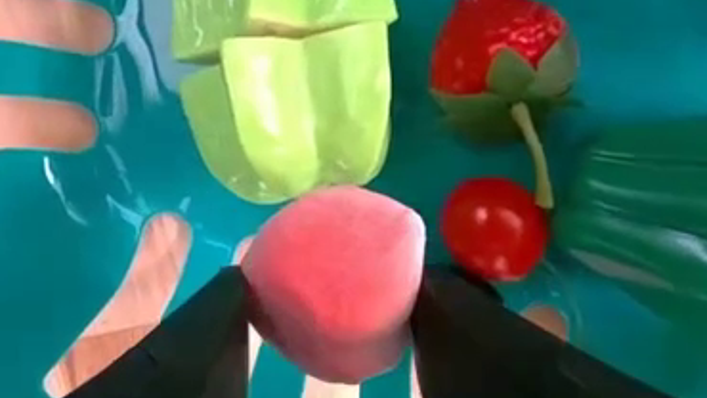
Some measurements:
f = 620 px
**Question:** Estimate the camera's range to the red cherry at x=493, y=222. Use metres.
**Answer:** 0.143 m

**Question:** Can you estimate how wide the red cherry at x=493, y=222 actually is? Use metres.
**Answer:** 0.024 m

